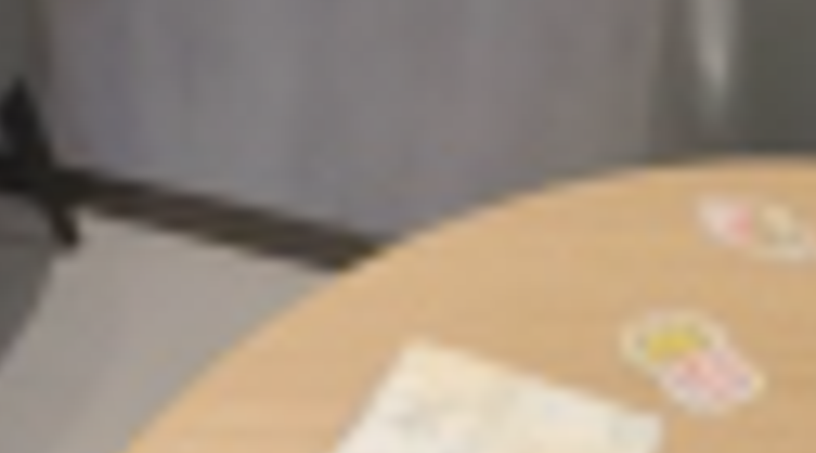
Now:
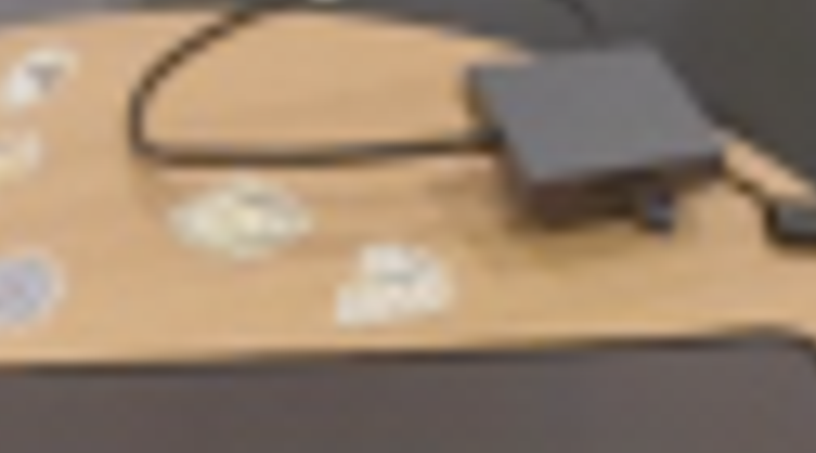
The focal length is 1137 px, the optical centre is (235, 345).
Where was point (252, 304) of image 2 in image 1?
out of view
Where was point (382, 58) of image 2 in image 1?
out of view
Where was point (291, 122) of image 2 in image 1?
out of view
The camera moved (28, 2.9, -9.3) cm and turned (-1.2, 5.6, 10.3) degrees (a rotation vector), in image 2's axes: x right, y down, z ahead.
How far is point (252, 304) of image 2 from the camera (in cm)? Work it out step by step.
Same point in image 1: out of view, so can't triangulate
Depth by eye: about 32.7 cm
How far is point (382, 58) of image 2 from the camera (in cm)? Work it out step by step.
Same point in image 1: out of view, so can't triangulate
Depth by eye: about 43.8 cm
